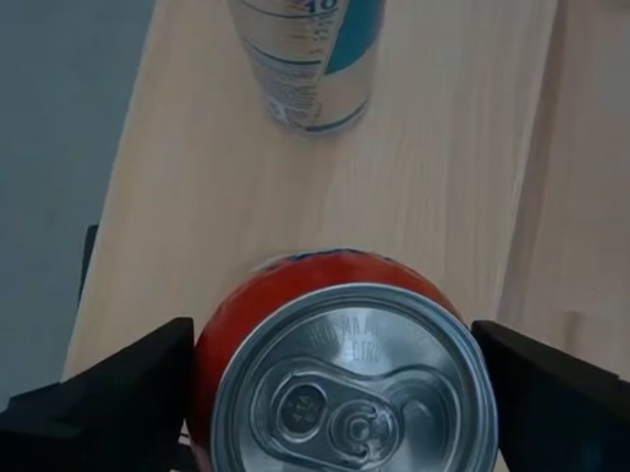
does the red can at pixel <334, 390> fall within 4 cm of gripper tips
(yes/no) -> yes
